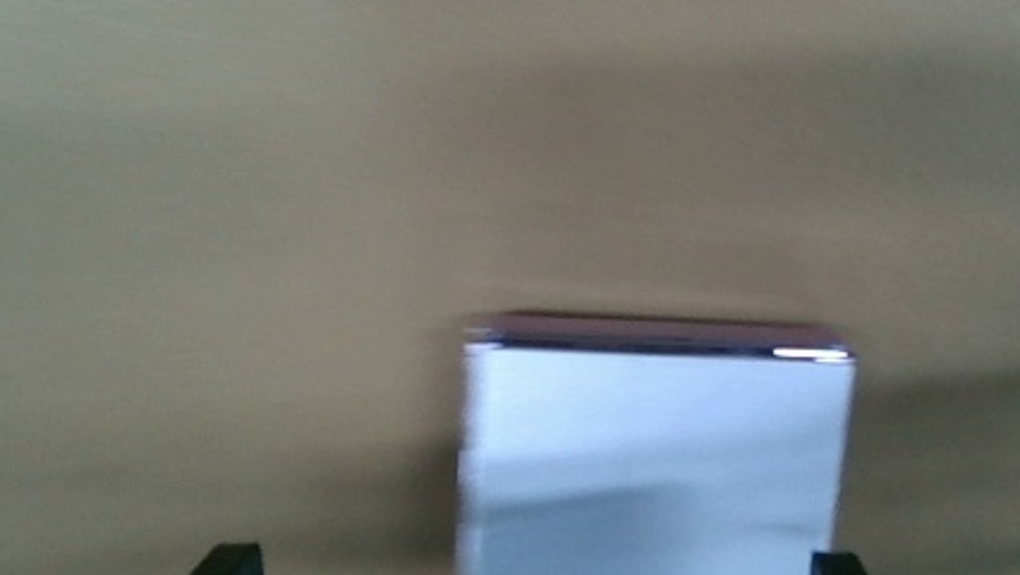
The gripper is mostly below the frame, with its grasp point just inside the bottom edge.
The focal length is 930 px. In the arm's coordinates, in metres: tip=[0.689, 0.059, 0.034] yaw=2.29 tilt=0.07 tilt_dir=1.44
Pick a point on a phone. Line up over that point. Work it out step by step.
Phone: pixel (650, 533)
Spot straight below the gripper: (546, 501)
Gap right in the picture ≈ 0.022 m
Gap up in the picture ≈ -0.008 m
Picture right, in the arm's axes = (cos(yaw), sin(yaw)) = (cos(2.29), sin(2.29)) = (-0.659, 0.752)
Picture up, in the arm's axes = (-sin(yaw), cos(yaw)) = (-0.752, -0.659)
Move = gap right · picture right + gap up · picture up = 0.022 · (-0.659, 0.752) + (-0.008) · (-0.752, -0.659) = (-0.008, 0.022) m
Target = tip + move = (0.689, 0.059) + (-0.008, 0.022) = (0.681, 0.081) m
Distance to move = √((-0.008)² + 0.022²) = 0.023 m
Lined up already (within 0.02 m)? 0.023 ≥ 0.02, so no
